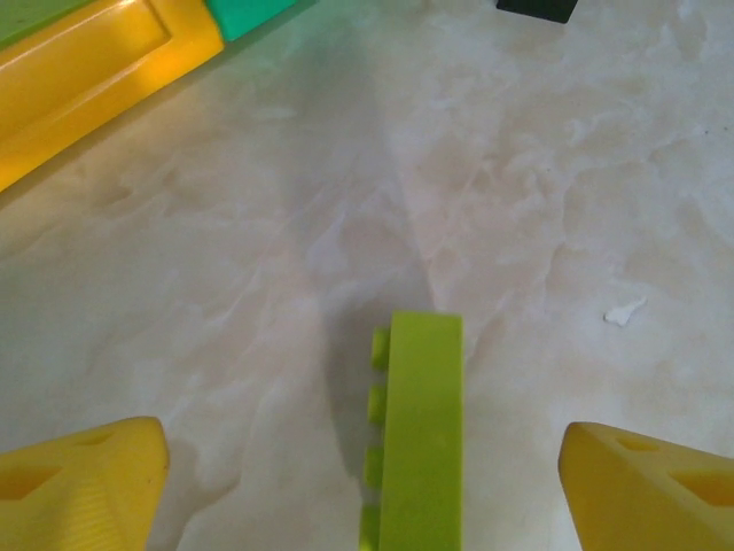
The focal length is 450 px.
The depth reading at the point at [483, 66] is 18.8 centimetres.
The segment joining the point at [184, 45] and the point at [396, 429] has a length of 13.7 centimetres.
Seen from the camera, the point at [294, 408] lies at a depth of 14.3 centimetres.
